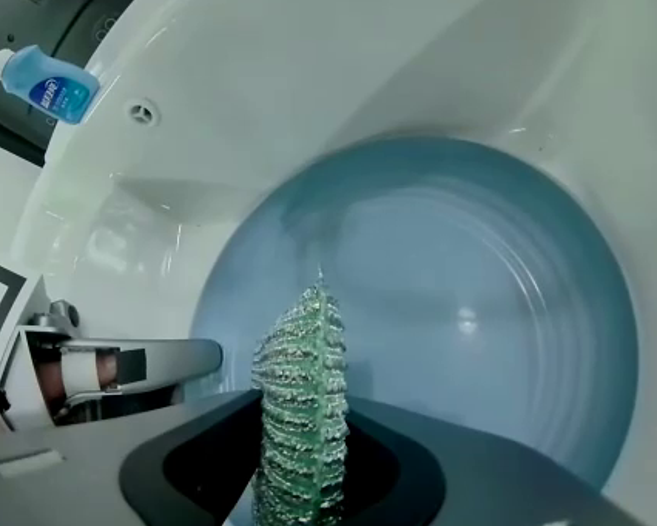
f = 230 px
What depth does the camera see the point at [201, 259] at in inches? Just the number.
7.9
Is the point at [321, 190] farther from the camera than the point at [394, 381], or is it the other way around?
point at [321, 190]
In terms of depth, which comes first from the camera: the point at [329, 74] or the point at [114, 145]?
point at [329, 74]
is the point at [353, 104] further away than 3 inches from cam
Yes.
